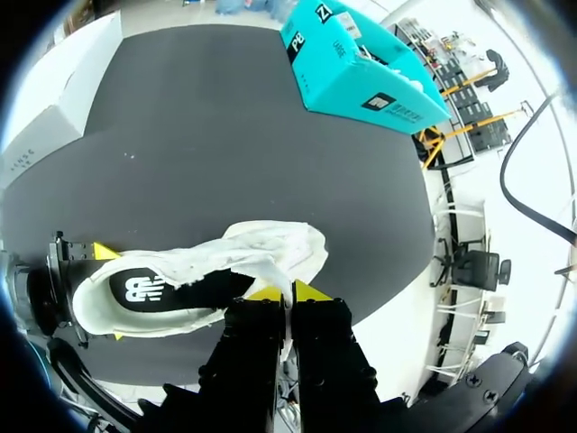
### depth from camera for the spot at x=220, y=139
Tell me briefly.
The z-distance from the camera to the spot at x=220, y=139 is 0.245m.

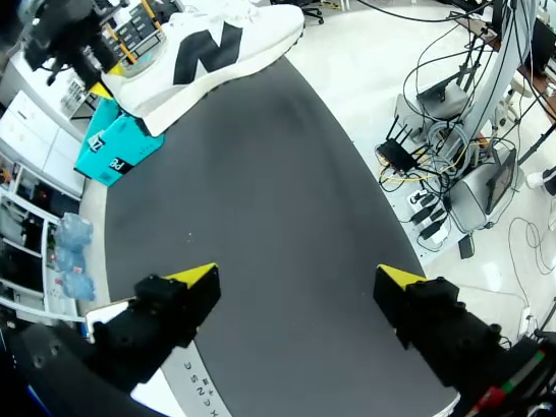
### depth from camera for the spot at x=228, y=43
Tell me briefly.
The z-distance from the camera to the spot at x=228, y=43 is 0.189m.

